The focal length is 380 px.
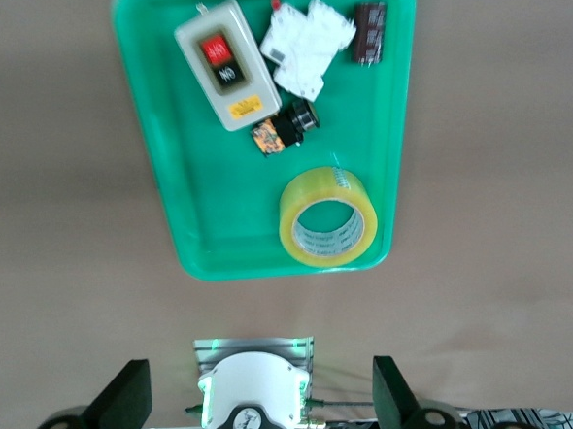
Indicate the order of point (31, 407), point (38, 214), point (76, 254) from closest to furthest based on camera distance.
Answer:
point (38, 214) → point (76, 254) → point (31, 407)

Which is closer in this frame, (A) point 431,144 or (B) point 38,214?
(A) point 431,144

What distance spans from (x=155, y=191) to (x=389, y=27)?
0.304 m

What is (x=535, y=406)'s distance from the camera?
72.9 centimetres

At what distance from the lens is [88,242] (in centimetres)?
48.0

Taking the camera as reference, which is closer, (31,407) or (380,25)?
(380,25)

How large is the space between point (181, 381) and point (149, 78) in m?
0.515

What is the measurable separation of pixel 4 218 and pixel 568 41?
2.139 ft

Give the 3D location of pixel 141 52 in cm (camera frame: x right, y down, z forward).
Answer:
(-13.2, -14.7, 34.5)

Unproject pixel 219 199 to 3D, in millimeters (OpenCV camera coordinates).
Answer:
(-80, -18, 452)

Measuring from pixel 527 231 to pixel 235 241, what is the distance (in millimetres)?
386

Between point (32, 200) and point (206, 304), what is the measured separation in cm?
25.8

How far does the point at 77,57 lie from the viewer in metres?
0.363

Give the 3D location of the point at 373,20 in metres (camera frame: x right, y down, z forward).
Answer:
(0.077, -0.171, 0.333)

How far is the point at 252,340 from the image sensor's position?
1.948 ft

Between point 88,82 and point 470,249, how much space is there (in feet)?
1.640

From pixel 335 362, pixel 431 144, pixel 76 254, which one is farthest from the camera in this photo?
pixel 335 362

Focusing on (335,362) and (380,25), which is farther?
(335,362)

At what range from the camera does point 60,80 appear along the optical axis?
374 mm

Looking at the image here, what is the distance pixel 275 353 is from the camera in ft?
2.014

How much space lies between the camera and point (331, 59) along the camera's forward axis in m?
0.366

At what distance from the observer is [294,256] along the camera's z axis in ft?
1.447

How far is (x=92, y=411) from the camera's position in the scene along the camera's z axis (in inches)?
4.48
